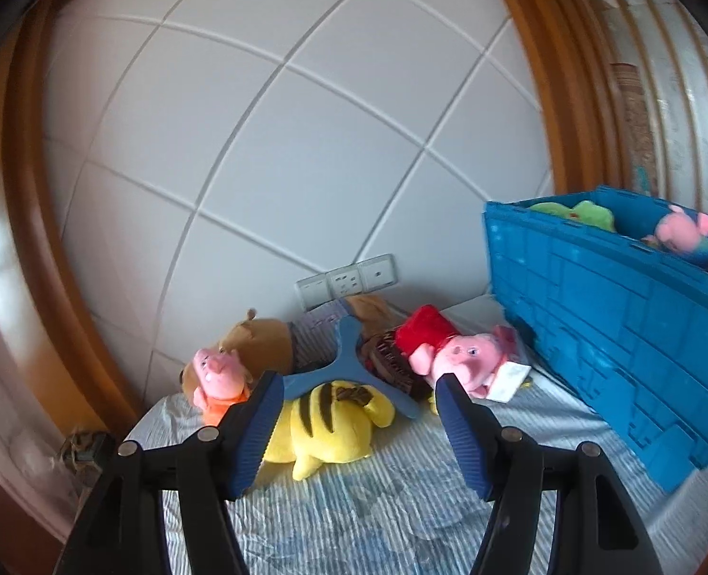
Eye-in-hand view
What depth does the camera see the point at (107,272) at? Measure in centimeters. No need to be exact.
About 59 centimeters
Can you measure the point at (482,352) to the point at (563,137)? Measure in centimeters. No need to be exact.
About 75 centimeters
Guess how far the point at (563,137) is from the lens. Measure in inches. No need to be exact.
About 25 inches
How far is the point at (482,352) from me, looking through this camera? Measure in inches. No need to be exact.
About 16 inches
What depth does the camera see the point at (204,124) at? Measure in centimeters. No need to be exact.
About 55 centimeters
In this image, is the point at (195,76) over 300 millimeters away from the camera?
Yep
